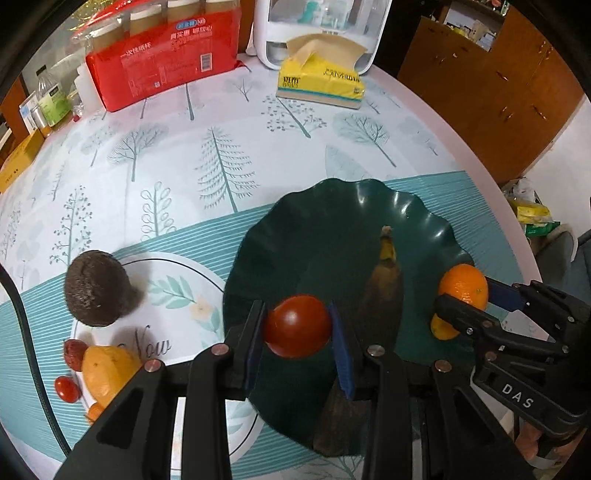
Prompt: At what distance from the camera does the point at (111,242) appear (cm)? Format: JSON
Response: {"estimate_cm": 17}

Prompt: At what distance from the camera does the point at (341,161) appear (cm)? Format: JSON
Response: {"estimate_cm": 25}

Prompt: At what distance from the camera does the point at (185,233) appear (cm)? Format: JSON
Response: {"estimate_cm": 19}

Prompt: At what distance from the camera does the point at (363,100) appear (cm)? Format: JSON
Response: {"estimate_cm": 33}

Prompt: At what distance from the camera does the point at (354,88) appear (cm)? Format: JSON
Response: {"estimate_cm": 27}

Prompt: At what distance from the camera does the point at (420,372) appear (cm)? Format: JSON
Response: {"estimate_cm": 7}

